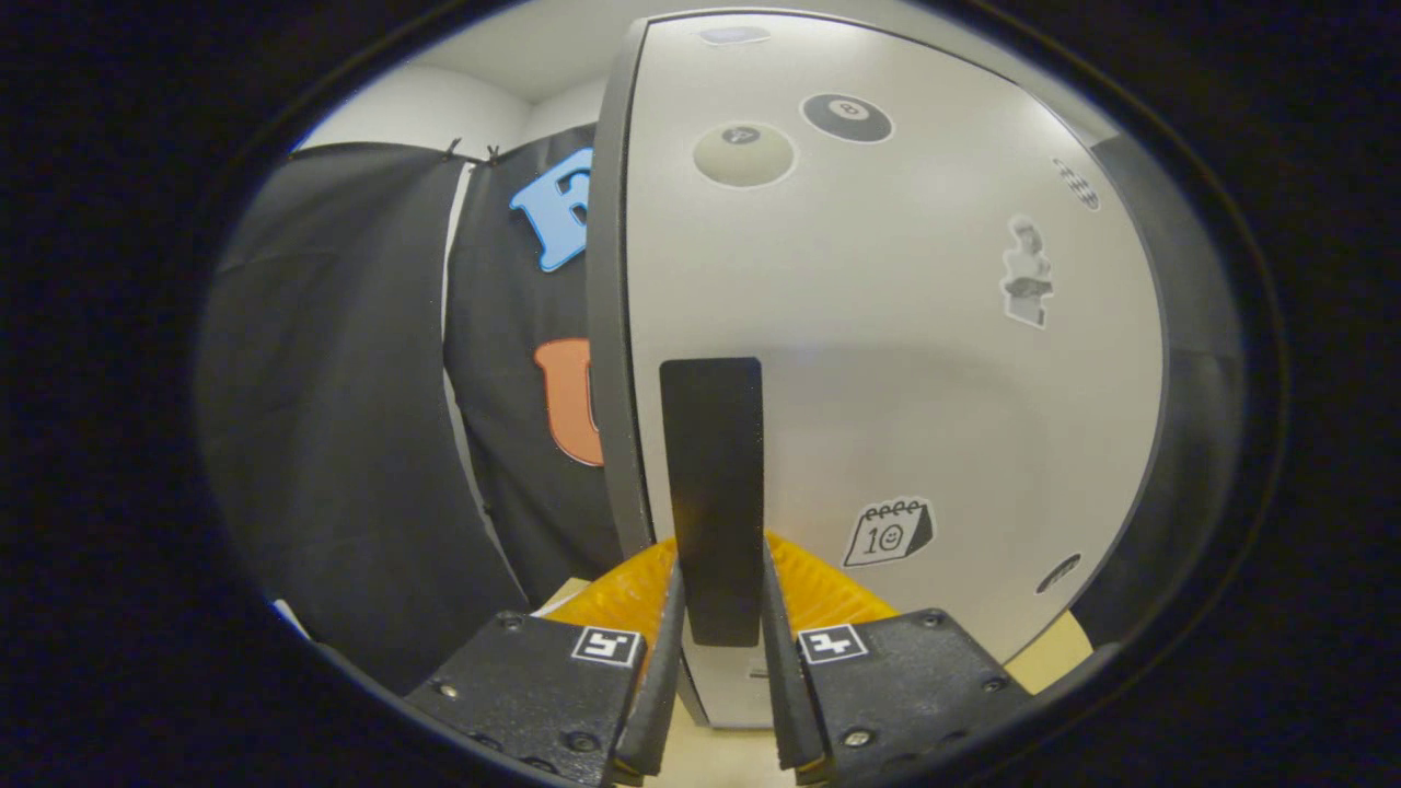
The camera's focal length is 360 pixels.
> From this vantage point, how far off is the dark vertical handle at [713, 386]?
Around 10.7 centimeters.
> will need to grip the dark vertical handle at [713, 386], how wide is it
The dark vertical handle at [713, 386]: about 3.0 centimeters.
